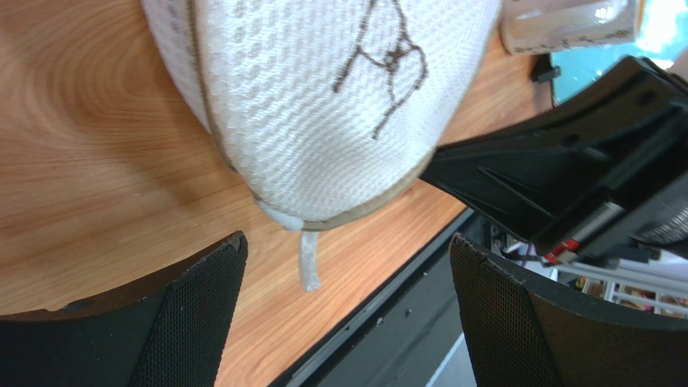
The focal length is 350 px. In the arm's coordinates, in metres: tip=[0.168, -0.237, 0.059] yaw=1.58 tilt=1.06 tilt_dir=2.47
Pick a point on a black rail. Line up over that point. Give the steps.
Black rail: at (420, 322)
Where the gripper would land: (271, 223)
Gap right in the image ≈ 0.164 m
Gap up in the image ≈ -0.120 m
Image right, in the arm's axes = (cos(yaw), sin(yaw)) = (cos(1.58), sin(1.58)) = (-0.009, 1.000)
Image up, in the arm's axes = (-sin(yaw), cos(yaw)) = (-1.000, -0.009)
Move = gap right * image right + gap up * image up = 0.164 * (-0.009, 1.000) + (-0.120) * (-1.000, -0.009) = (0.119, 0.165) m
Goal = tip + move = (0.168, -0.237) + (0.119, 0.165) = (0.287, -0.072) m
Distance to move = sqrt(0.119^2 + 0.165^2) = 0.203 m
Lined up before moving (within 0.02 m)? 0.203 >= 0.02, so no
